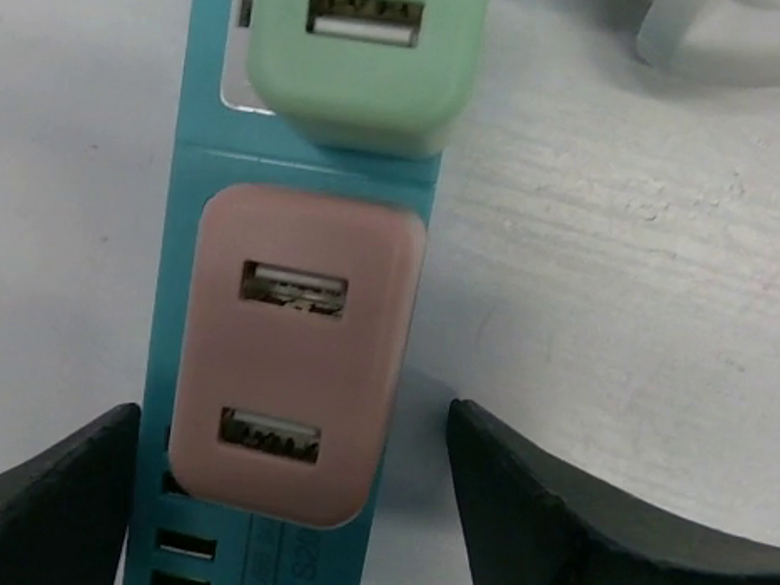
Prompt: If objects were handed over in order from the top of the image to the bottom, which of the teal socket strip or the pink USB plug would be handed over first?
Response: The pink USB plug.

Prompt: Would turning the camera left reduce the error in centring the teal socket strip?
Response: Yes.

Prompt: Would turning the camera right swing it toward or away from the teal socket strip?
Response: Away from.

